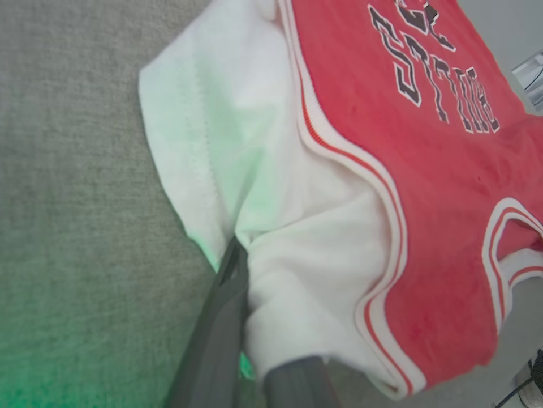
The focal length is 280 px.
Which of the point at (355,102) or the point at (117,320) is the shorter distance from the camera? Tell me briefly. The point at (117,320), by the look of it.
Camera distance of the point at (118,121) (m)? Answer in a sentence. The point at (118,121) sits about 0.077 meters away.
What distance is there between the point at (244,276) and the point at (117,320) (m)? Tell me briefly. Roughly 0.033 meters in a straight line.
